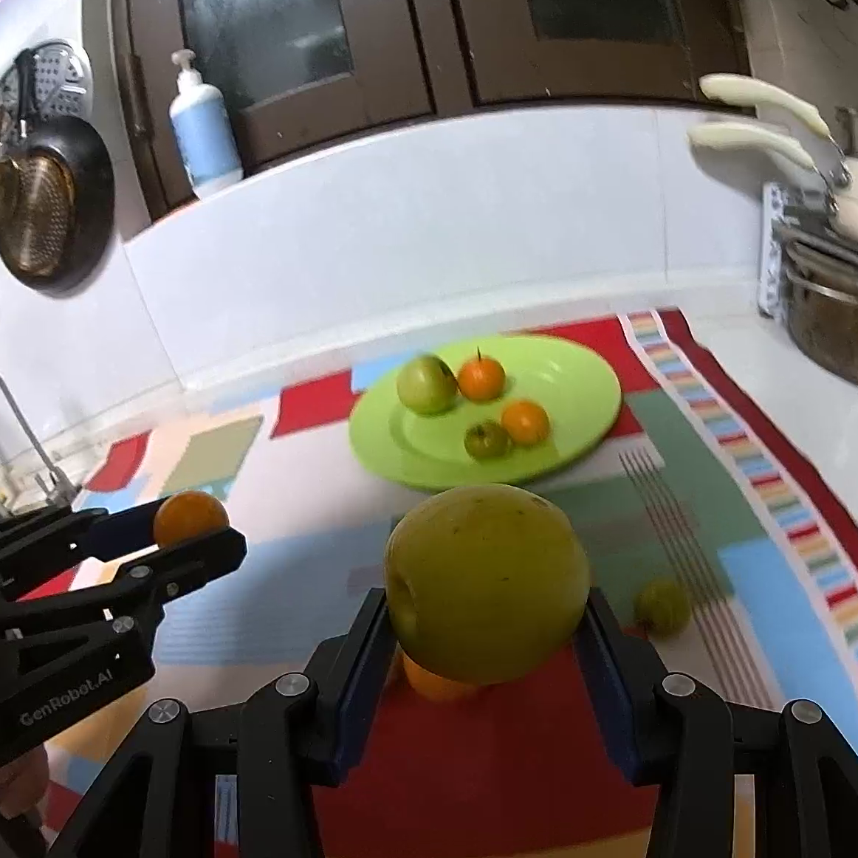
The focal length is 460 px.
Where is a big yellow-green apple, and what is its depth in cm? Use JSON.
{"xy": [487, 584], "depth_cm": 9.1}
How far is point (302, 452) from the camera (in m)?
0.383
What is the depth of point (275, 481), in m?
0.358
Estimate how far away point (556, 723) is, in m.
0.179
